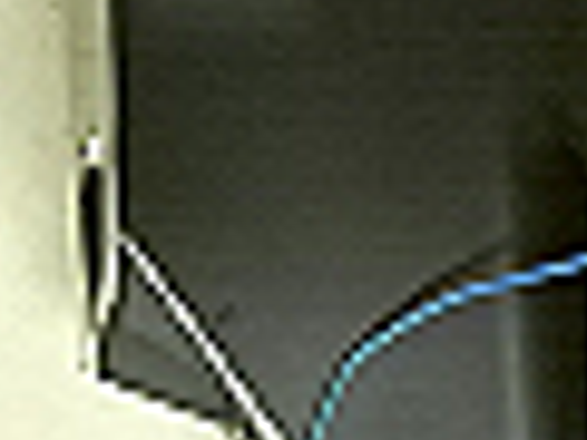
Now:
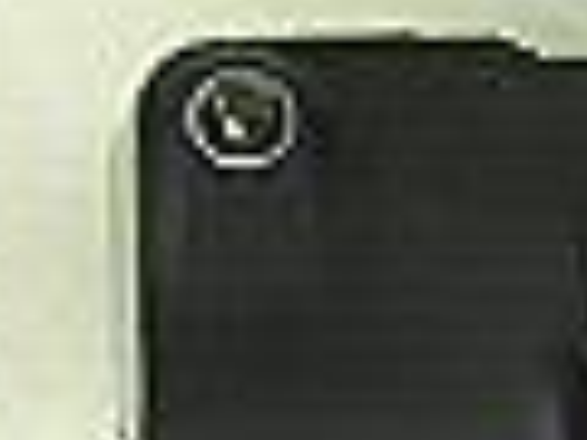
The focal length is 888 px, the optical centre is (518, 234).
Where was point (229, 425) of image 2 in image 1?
[204, 146]
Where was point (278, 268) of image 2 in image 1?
out of view
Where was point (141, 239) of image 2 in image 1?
out of view
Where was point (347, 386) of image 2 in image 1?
[321, 119]
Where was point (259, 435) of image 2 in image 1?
[233, 158]
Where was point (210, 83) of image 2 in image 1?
out of view
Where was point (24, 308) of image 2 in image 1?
out of view
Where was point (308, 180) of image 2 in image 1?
out of view
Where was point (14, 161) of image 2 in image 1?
out of view
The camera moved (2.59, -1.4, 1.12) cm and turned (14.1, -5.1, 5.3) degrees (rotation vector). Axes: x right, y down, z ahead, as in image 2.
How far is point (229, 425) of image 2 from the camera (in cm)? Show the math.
Same point in image 1: (204, 146)
Lens distortion: small
Without the rotation = (204, 146) rotated by (-14.1, 5.1, -5.3) degrees = (292, 390)
Parallax in x = 292 − 229 = 63 px
Pixels from centre = 292 − 518 = -226 px
Depth = (focal length × move right − pixels from centre × move ahead) ÷ parallax = (888 × 2.59 − (-226) × 1.12) ÷ 63 = (2299.92 − (-253.12)) ÷ 63 = 2553.04 ÷ 63 = 40.5 cm
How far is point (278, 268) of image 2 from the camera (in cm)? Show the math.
Same point in image 1: out of view, so can't triangulate
Depth by eye ≈ 44.1 cm
